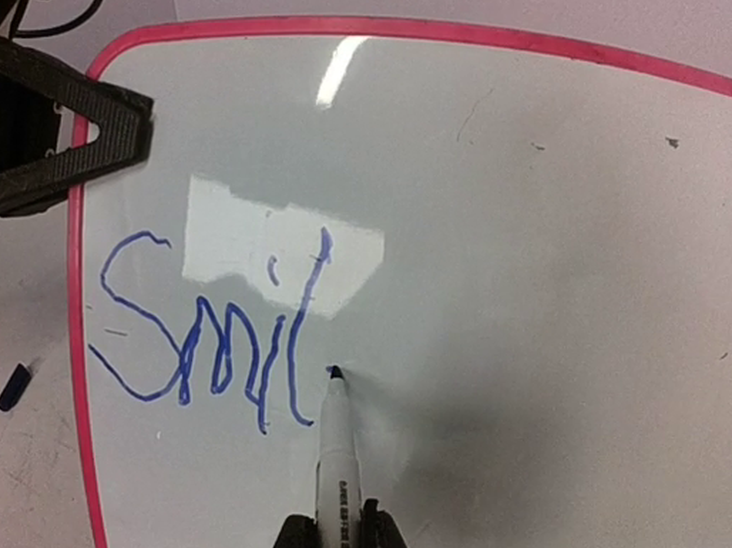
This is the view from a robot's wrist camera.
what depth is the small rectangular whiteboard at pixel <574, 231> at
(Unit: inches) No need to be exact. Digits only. 5
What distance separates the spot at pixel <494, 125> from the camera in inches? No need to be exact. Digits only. 5
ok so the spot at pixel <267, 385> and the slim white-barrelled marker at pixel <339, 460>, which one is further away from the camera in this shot spot at pixel <267, 385>
